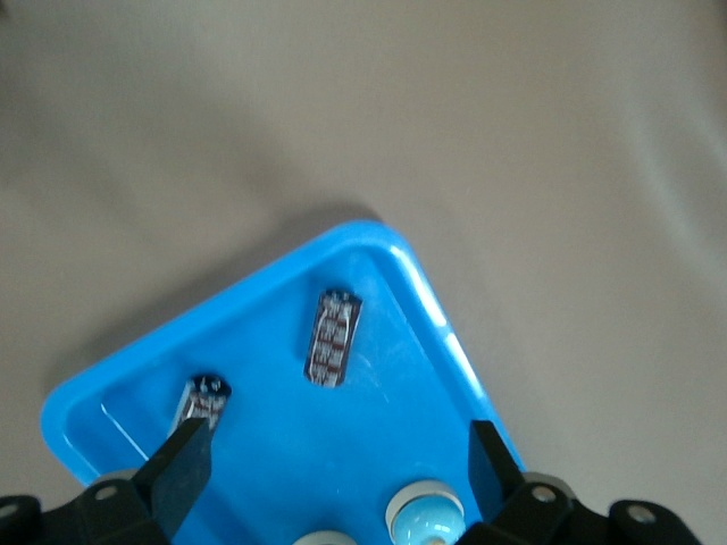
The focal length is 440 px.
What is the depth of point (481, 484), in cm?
13.4
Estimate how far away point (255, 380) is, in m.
0.314
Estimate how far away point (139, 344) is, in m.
0.264
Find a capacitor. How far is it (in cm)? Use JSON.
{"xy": [206, 401], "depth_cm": 28.2}
